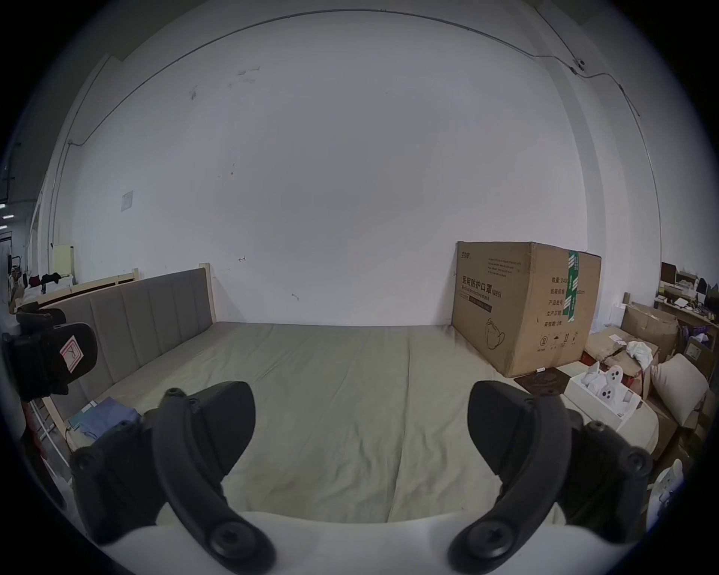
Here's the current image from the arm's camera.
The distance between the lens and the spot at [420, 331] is 109 cm.
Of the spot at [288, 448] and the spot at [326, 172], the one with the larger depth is the spot at [326, 172].
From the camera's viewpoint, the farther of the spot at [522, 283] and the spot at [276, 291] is the spot at [276, 291].
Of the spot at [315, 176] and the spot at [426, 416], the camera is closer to the spot at [426, 416].
